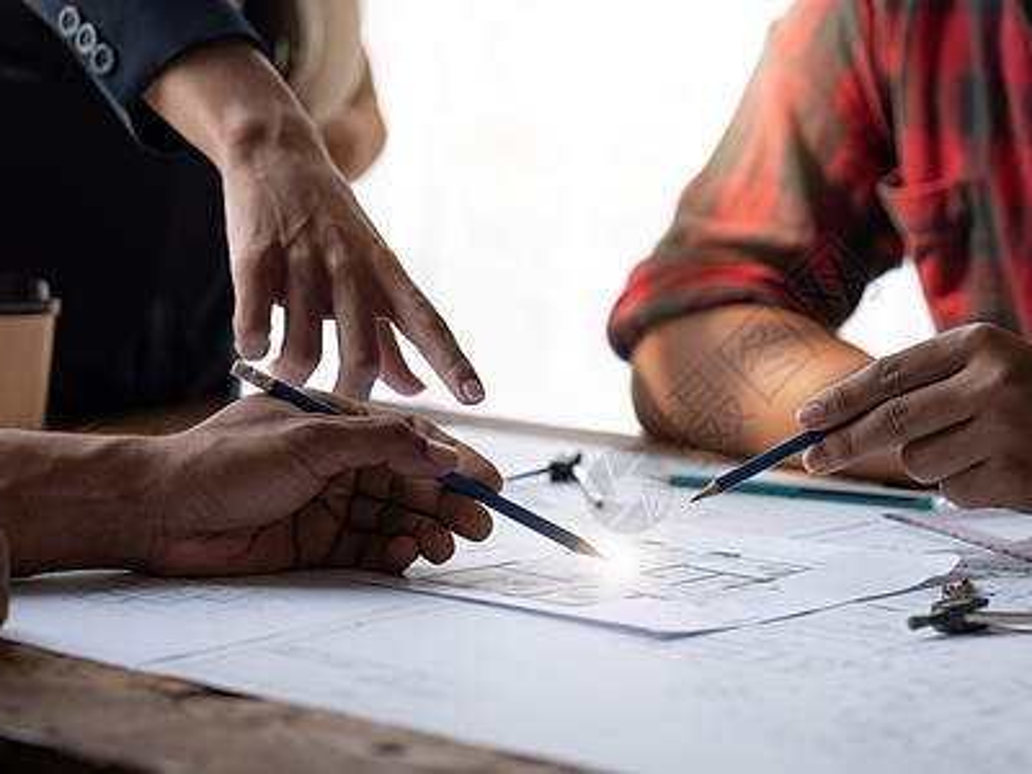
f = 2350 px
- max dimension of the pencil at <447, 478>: 0.181 metres
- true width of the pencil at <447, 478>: 0.006 metres
